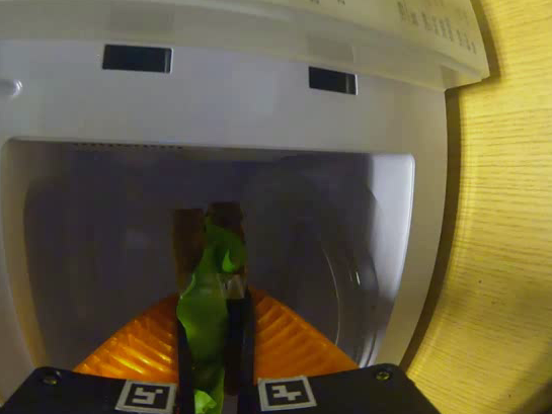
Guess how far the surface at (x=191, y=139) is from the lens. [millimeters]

101 mm

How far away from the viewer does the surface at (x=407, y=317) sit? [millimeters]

192 mm

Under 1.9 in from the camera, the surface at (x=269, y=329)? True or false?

false

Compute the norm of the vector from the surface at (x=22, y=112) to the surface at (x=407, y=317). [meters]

0.23 m

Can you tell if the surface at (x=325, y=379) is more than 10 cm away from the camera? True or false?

false

